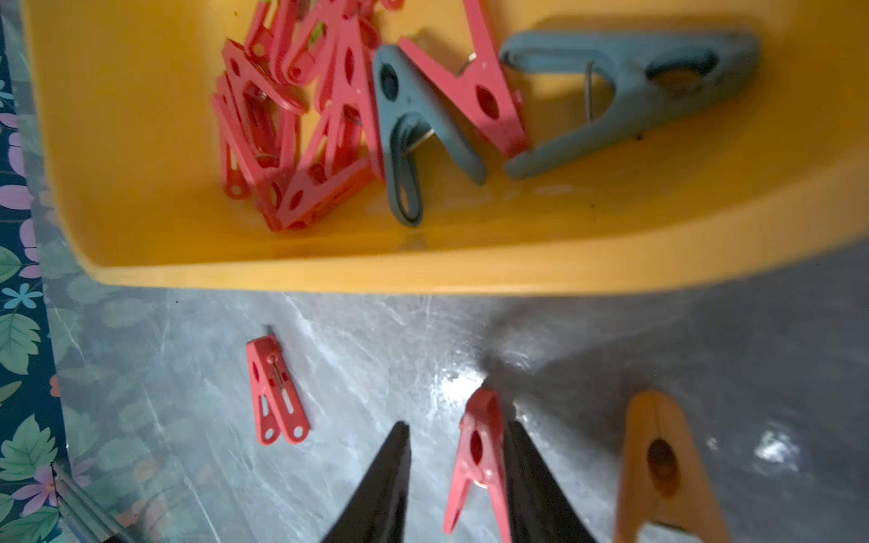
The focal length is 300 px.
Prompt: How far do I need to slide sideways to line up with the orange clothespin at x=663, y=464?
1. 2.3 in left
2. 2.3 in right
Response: 2.

